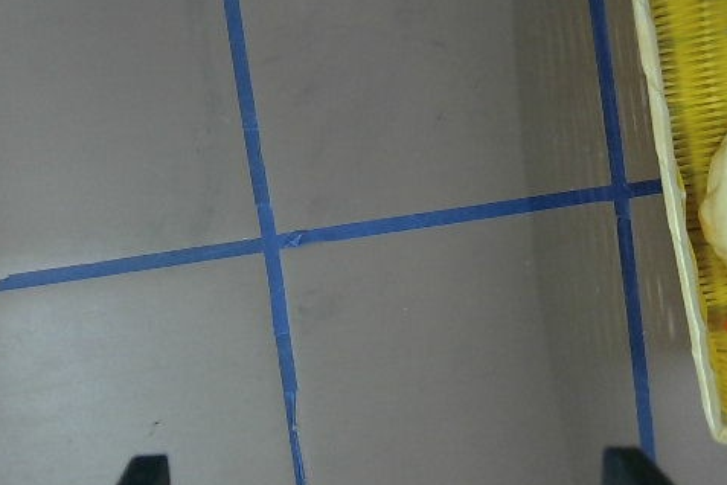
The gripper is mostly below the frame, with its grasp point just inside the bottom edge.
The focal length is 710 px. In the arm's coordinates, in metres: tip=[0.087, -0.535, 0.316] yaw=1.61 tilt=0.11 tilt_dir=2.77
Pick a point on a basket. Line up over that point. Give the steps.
Basket: pixel (714, 51)
Spot straight below the gripper: (330, 299)
Error right in the image ≈ 0.255 m
Error up in the image ≈ 0.160 m
Image right, in the arm's axes = (cos(yaw), sin(yaw)) = (cos(1.61), sin(1.61)) = (-0.039, 0.999)
Image up, in the arm's axes = (-sin(yaw), cos(yaw)) = (-0.999, -0.039)
Move = error right × image right + error up × image up = 0.255 × (-0.039, 0.999) + 0.160 × (-0.999, -0.039) = (-0.170, 0.249) m
New position = tip + move = (0.087, -0.535) + (-0.170, 0.249) = (-0.083, -0.286) m
Length of the move = √((-0.170)² + 0.249²) = 0.301 m
Lined up before the move (within 0.02 m)? 0.301 ≥ 0.02, so no
